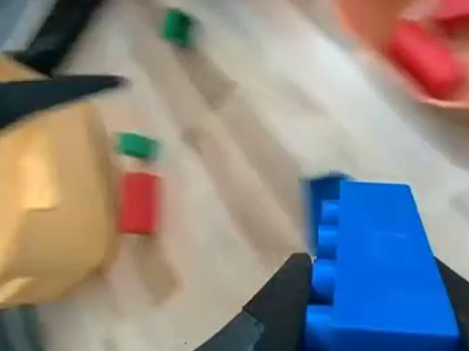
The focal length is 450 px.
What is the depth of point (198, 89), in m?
0.474
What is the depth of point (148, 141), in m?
0.483
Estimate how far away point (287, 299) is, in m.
0.079
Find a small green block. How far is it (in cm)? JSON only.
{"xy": [136, 146], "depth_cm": 47.3}
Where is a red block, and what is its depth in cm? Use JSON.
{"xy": [139, 191], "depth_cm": 45.8}
